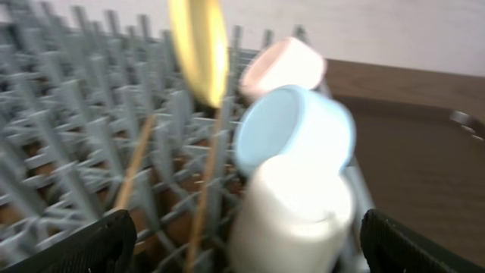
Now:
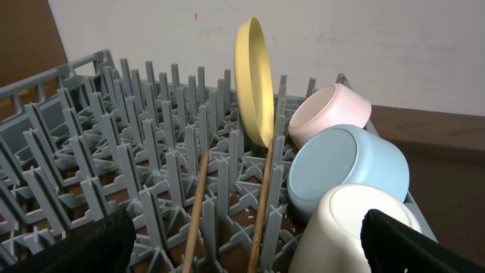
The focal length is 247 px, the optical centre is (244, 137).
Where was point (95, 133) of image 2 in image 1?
[17, 96]
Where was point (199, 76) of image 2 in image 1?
[140, 25]
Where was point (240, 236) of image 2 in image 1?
[187, 203]
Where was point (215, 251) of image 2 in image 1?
[158, 221]
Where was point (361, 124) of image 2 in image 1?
[311, 84]
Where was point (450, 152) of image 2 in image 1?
[397, 107]
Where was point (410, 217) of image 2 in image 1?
[342, 187]
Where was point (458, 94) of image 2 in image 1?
[410, 49]
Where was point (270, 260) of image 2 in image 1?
[214, 227]
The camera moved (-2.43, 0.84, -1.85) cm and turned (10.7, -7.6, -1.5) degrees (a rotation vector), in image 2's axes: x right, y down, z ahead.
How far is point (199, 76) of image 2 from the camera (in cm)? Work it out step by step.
Match in image 1: (140, 25)
Lens distortion: small
Without the rotation = (140, 25) rotated by (-10.7, 7.6, 1.5) degrees = (184, 78)
Disparity in x = 184 - 199 = -15 px
Pixels from centre = 184 - 244 = -60 px
Depth = (focal length · move right - pixels from centre · move ahead) / disparity = (247 · (-2.43) - (-60) · (-1.85)) / (-15) = (-600.21 - 111) / (-15) = -711.21 / (-15) = 47.4 cm
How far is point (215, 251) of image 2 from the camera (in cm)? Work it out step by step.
Match in image 1: (158, 221)
Lens distortion: small
Without the rotation = (158, 221) rotated by (-10.7, 7.6, 1.5) degrees = (185, 270)
Disparity in x = 185 - 215 = -30 px
Pixels from centre = 185 - 244 = -59 px
Depth = (focal length · move right - pixels from centre · move ahead) / disparity = (247 · (-2.43) - (-59) · (-1.85)) / (-30) = (-600.21 - 109.15) / (-30) = -709.36 / (-30) = 23.6 cm
